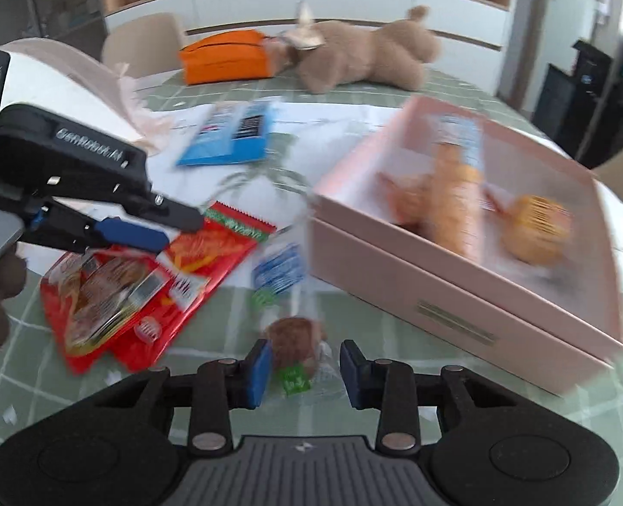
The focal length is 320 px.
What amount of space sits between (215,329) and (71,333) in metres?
0.102

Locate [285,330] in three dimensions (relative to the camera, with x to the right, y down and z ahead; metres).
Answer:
(-0.012, 0.035, 0.142)

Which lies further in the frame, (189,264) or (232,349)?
(189,264)

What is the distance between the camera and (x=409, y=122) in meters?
0.275

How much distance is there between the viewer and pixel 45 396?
0.145 m

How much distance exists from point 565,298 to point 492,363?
9.1 centimetres

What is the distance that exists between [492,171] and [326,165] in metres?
0.165

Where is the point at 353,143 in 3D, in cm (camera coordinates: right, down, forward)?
(4.5, -11.5, 32.3)

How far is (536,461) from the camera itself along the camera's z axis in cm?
4.0

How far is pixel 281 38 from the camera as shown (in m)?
0.368

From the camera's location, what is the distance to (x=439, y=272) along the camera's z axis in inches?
5.82

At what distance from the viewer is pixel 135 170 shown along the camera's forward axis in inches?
4.42

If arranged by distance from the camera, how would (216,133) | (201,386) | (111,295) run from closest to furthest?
(201,386)
(111,295)
(216,133)

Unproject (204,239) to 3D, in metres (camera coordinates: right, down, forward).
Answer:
(-0.075, -0.010, 0.216)

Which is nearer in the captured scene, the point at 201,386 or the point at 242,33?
the point at 201,386

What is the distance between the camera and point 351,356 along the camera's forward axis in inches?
4.22

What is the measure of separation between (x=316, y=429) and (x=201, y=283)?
0.112m

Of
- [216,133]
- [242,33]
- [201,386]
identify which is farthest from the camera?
[242,33]

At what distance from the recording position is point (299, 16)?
1.267 ft

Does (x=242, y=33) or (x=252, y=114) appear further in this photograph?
(x=242, y=33)

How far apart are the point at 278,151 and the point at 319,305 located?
17.8 cm

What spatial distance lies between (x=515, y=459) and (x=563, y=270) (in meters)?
0.211

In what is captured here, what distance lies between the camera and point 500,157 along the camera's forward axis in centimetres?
25.9
